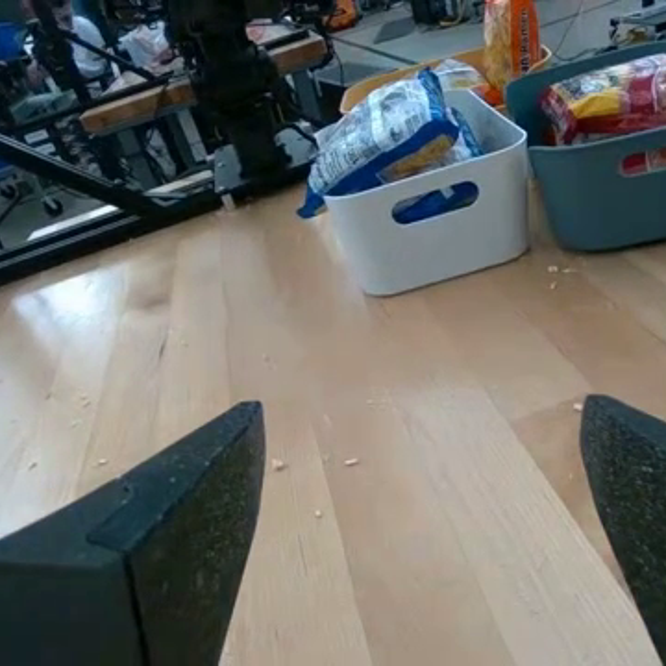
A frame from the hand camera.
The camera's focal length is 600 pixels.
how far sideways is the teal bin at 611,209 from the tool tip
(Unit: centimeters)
Around 15.1 cm right.
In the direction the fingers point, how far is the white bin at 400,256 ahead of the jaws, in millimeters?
It's 308 mm.
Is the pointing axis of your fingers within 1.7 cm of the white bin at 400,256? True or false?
False.
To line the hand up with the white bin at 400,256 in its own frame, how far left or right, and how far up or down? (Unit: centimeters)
Move the gripper 1.3 cm right and 3.5 cm down.
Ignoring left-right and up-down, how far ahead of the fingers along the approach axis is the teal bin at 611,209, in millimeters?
302 mm.
